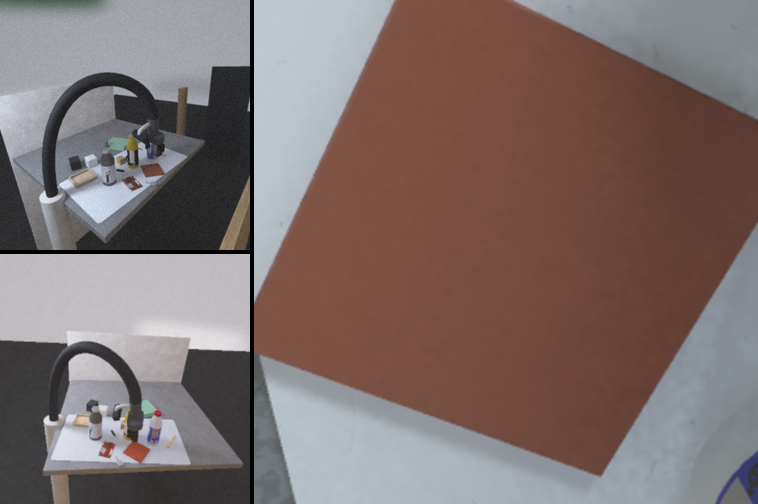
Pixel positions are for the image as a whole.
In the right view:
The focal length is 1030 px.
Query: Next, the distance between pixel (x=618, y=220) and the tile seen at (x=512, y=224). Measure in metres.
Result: About 0.021m, straight-line.
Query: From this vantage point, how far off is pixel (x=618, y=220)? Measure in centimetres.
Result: Looks like 20.8cm.
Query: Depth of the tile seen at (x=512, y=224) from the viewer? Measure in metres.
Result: Maybe 0.205m.
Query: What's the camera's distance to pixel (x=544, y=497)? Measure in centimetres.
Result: I'd say 24.3cm.
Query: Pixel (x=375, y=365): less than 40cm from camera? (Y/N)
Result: Y.
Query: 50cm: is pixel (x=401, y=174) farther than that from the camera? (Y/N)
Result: N.
